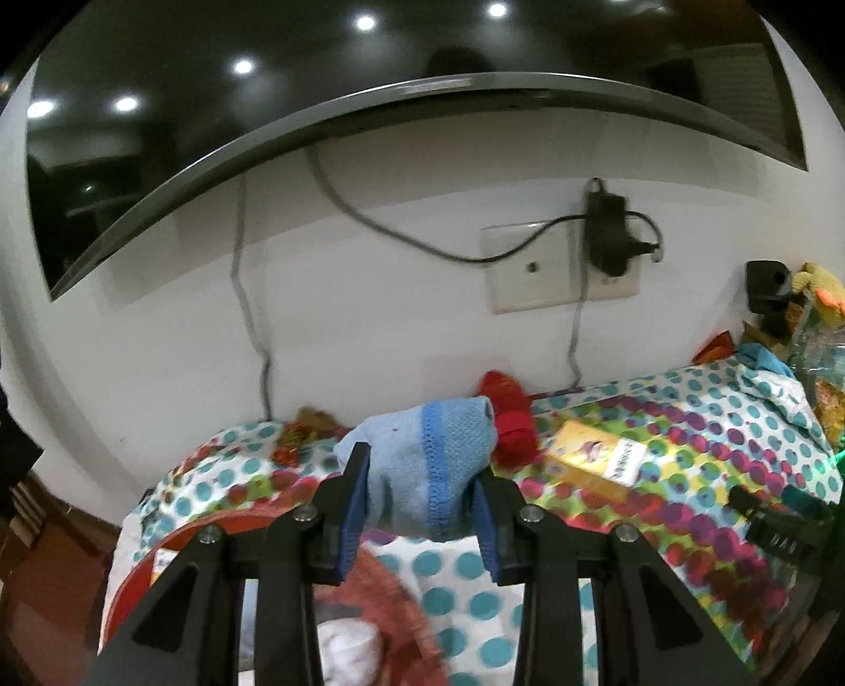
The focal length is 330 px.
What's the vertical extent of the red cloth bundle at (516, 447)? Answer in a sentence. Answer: The red cloth bundle at (516, 447) stands 0.049 meters high.
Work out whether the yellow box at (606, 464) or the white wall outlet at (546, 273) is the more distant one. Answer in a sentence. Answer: Of the yellow box at (606, 464) and the white wall outlet at (546, 273), the one farther from the camera is the white wall outlet.
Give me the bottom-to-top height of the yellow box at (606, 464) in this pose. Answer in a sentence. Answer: The yellow box at (606, 464) stands 0.030 meters high.
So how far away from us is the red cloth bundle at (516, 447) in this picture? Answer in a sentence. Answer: Looking through the camera, the red cloth bundle at (516, 447) is about 0.279 meters away.
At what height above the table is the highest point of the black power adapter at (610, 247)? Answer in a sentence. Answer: The top of the black power adapter at (610, 247) is 0.224 meters above the table.
